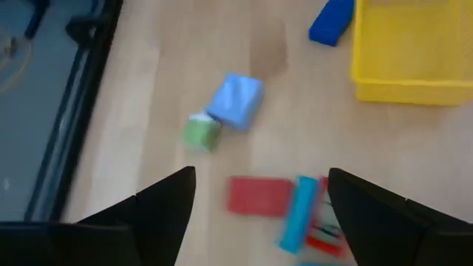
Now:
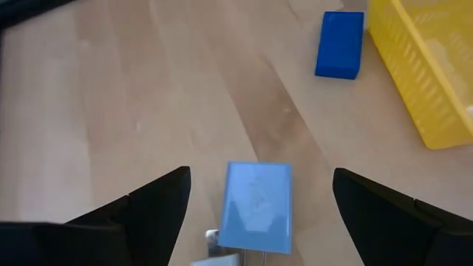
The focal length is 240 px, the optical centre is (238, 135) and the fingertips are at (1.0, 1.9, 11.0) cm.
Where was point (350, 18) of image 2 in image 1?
[347, 2]
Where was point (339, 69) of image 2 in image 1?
[325, 37]
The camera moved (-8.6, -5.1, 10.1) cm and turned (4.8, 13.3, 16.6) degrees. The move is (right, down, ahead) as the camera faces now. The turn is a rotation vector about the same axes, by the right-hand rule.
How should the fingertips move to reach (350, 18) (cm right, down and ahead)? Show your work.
Match in image 1: (347, 2)
Lens distortion: small
With the camera's turn undone = (347, 2) rotated by (-4.8, -13.3, -16.6) degrees = (248, 18)
Shift in x = 248 − 350 = -102 px
Pixels from centre = 248 − 238 = 10 px
Depth = (focal length × move right − pixels from centre × move ahead) / shift = (240 × (-8.6) − 10 × 10.1) / (-102) = (-2064 − 101) / (-102) = -2165 / (-102) = 21.2 cm
Right of the camera = (x − centre x) × depth / focal length = (350 − 238) × 21.2 / 240 = 9.9 cm
Down from the camera = (y − centre y) × depth / focal length = (18 − 135) × 21.2 / 240 = -10.3 cm
Offset = (right, down, depth) − fingertips = (9.9, -10.3, 21.2) − (1.0, 1.9, 11.0) = (8.9, -12.2, 10.2) cm
Is that point where the fingertips would close? no
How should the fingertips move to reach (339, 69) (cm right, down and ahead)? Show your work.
Match in image 1: (325, 37)
Lens distortion: small
With the camera's turn undone = (325, 37) rotated by (-4.8, -13.3, -16.6) degrees = (239, 52)
Shift in x = 239 − 339 = -100 px
Pixels from centre = 239 − 238 = 1 px
Depth = (focal length × move right − pixels from centre × move ahead) / shift = (240 × (-8.6) − 1 × 10.1) / (-100) = (-2064 − 10.1) / (-100) = -2074.1 / (-100) = 20.7 cm
Right of the camera = (x − centre x) × depth / focal length = (339 − 238) × 20.7 / 240 = 8.7 cm
Down from the camera = (y − centre y) × depth / focal length = (69 − 135) × 20.7 / 240 = -5.7 cm
Offset = (right, down, depth) − fingertips = (8.7, -5.7, 20.7) − (1.0, 1.9, 11.0) = (7.7, -7.6, 9.7) cm
Is that point where the fingertips would close? no
